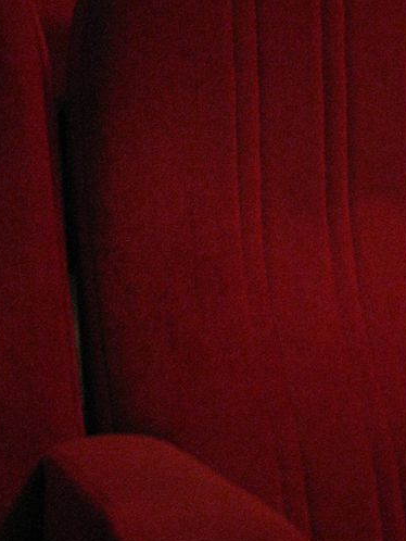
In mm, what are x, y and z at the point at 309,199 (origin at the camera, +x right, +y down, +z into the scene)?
(63, -42, 633)

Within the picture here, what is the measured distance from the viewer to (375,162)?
65 cm

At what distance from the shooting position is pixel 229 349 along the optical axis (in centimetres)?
60

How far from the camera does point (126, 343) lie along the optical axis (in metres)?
0.58

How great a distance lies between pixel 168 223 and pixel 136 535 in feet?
0.82

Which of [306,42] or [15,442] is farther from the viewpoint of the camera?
[306,42]

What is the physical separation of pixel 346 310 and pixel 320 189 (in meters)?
0.07

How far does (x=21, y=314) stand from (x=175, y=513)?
0.20 metres

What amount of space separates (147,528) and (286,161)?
0.30m

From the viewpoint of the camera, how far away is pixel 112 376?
58 cm

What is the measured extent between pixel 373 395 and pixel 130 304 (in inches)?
6.0

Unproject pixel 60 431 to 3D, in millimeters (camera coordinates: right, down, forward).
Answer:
(-73, 82, 554)

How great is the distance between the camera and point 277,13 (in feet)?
2.10

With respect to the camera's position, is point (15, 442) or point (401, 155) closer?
point (15, 442)

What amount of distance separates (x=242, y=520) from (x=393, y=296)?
0.28 m

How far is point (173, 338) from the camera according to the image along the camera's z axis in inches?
23.1

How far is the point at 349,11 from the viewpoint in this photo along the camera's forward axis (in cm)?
65

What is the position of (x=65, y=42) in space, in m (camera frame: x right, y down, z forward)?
(-0.15, -0.25, 1.22)

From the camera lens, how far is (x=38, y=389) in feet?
1.83

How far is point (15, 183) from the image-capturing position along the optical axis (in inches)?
22.5
